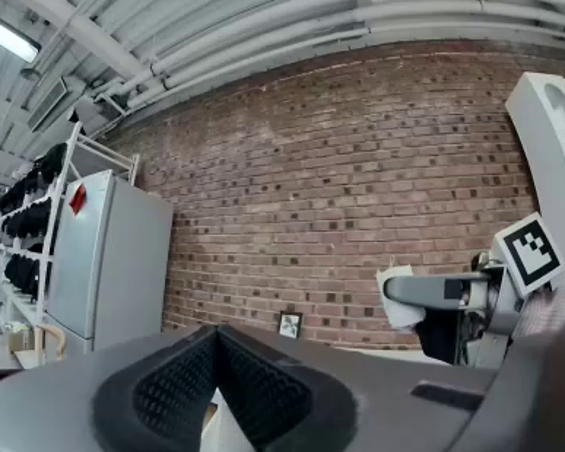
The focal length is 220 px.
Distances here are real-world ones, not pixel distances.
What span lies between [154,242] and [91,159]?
2.983 ft

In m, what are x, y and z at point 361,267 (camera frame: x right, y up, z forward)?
(0.379, -0.195, 1.077)

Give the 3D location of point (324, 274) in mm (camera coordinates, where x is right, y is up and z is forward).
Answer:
(211, -238, 1110)

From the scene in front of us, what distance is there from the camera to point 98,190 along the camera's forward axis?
0.826 m

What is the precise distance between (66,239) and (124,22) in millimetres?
1786

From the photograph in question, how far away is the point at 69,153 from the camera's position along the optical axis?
37.69 inches

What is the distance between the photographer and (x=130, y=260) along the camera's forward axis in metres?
0.966

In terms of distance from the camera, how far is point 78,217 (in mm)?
830

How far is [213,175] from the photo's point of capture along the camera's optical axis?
4.562 ft

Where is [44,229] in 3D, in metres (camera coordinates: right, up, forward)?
(-1.414, -0.032, 0.838)

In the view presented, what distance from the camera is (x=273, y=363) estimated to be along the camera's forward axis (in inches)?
2.97

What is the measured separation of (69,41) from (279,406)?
2597 millimetres

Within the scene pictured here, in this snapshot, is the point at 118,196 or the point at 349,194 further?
the point at 349,194

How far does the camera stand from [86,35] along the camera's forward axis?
35.52 inches

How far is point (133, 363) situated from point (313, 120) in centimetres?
143.7

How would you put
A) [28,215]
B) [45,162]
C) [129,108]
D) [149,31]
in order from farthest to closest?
1. [129,108]
2. [149,31]
3. [45,162]
4. [28,215]

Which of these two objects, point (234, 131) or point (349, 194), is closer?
point (349, 194)

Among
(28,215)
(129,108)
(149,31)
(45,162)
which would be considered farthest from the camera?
(129,108)

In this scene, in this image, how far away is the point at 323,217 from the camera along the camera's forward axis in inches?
45.99

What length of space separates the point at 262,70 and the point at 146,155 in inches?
47.37

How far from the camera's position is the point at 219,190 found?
1356mm

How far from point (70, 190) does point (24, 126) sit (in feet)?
9.192
